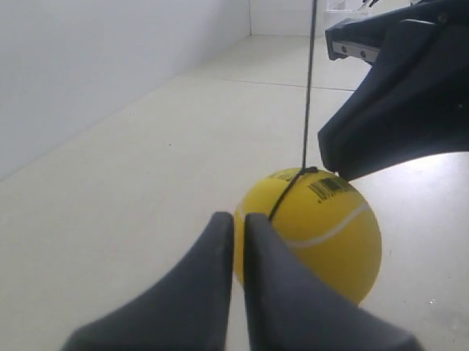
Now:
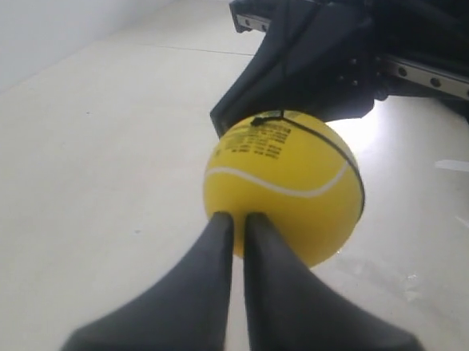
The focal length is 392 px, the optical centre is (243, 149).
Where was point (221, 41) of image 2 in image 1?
[294, 75]
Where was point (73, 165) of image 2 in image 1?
[157, 194]
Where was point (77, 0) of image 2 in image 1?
[162, 39]
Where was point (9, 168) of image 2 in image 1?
[100, 194]
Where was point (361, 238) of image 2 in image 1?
[457, 289]
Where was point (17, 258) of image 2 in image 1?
[107, 282]
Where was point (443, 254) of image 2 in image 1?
out of view
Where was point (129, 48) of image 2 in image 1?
[206, 82]
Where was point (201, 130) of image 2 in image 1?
[277, 163]
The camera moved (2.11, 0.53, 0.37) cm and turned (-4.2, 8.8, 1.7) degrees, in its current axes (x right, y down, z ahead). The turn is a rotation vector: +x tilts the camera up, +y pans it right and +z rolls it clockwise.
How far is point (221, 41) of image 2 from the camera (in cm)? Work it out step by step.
In image 1: (294, 75)
Lens distortion: small
Without the rotation = (294, 75) rotated by (4.2, -8.8, -1.7) degrees = (231, 45)
Disparity in x = 231 − 221 = 10 px
Pixels from centre = 231 − 243 = -12 px
Depth = (focal length × move right − pixels from centre × move ahead) / disparity = (392 × 2.11 − (-12) × 0.37) / 10 = (827.12 − (-4.44)) / 10 = 831.56 / 10 = 83.2 cm
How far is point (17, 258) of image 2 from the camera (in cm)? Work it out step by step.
In image 1: (107, 282)
Lens distortion: small
Without the rotation = (107, 282) rotated by (4.2, -8.8, -1.7) degrees = (43, 263)
Disparity in x = 43 − 17 = 26 px
Pixels from centre = 43 − 243 = -200 px
Depth = (focal length × move right − pixels from centre × move ahead) / disparity = (392 × 2.11 − (-200) × 0.37) / 26 = (827.12 − (-74)) / 26 = 901.12 / 26 = 34.7 cm
